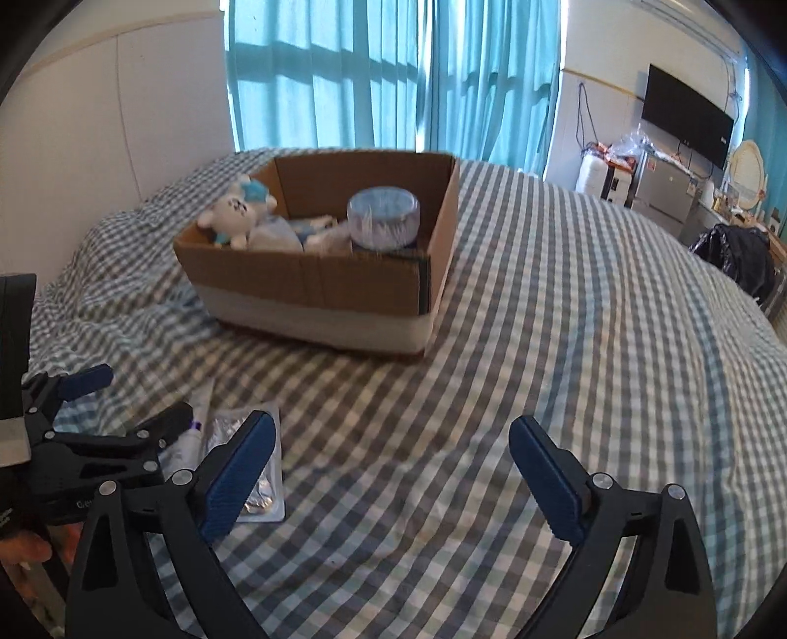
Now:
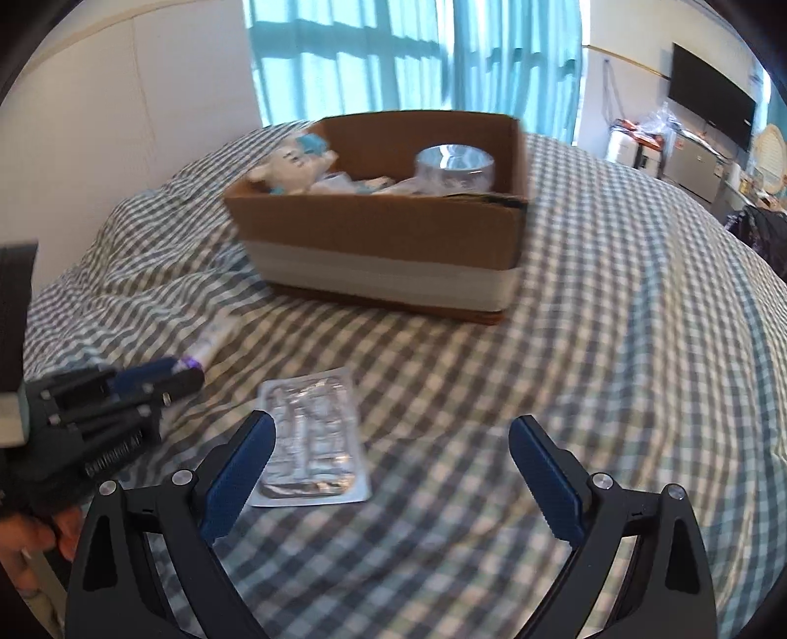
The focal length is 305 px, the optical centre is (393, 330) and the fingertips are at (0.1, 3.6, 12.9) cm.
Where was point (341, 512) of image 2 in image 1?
[260, 529]
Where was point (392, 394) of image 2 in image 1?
[313, 428]
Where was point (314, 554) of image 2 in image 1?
[238, 562]
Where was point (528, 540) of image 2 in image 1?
[427, 568]
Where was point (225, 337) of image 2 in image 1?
[178, 369]
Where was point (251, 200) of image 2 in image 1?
[193, 250]
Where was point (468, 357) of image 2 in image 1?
[385, 396]
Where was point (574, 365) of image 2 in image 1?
[491, 404]
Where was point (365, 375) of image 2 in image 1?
[291, 410]
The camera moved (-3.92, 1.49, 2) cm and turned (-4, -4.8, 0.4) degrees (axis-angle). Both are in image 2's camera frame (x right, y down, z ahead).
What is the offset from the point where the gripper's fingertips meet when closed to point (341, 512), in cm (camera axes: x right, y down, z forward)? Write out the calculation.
Match in image 1: (260, 529)
Lens distortion: too large to triangulate
Depth ≈ 13.7 cm
Right of the camera ≈ -2.7 cm
Down from the camera ≈ 9.5 cm
From the fingertips = (right, down, depth) - fingertips = (-2.7, 9.5, 13.7) - (0.1, 3.6, 12.9) = (-2.8, 5.9, 0.8) cm
Would closing now pinch that exact spot? no
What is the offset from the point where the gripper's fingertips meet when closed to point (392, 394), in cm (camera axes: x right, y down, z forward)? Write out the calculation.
Match in image 1: (313, 428)
Lens distortion: too large to triangulate
Depth ≈ 19.6 cm
Right of the camera = (x - centre x) * depth / focal length = (392 - 393) * 19.6 / 305 = -0.1 cm
Down from the camera = (y - centre y) * depth / focal length = (394 - 330) * 19.6 / 305 = 4.1 cm
From the fingertips = (right, down, depth) - fingertips = (-0.1, 4.1, 19.6) - (0.1, 3.6, 12.9) = (-0.2, 0.5, 6.7) cm
Would closing now pinch that exact spot? no
